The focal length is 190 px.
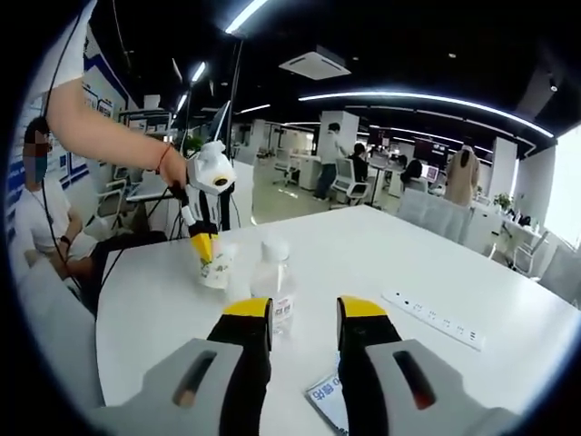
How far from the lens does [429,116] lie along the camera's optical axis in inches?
159.08

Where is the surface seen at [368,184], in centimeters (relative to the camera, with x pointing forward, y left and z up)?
(289.5, -106.5, 42.3)

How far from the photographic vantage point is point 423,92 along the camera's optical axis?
8.973 ft

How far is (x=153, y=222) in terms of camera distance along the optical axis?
145.5 cm

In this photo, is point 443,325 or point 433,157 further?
point 433,157

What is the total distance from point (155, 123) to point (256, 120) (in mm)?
2831

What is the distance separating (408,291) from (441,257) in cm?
30.1

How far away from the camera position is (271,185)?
4.552 metres

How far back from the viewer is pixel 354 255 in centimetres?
53.6

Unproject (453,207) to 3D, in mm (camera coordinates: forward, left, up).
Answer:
(800, -829, 22)

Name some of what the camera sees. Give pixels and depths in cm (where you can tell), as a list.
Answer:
- bottle [272, 282]: 20.8 cm
- power strip [436, 321]: 28.3 cm
- small blue-printed packet [329, 400]

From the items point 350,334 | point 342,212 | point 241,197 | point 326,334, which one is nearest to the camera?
point 350,334

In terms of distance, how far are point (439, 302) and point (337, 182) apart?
9.360 ft

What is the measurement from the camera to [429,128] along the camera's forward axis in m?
4.208

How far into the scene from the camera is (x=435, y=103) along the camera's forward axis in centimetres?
312.9

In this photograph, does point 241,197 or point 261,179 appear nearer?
point 241,197

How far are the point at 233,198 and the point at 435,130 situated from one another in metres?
5.481

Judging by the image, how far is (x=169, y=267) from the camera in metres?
0.360
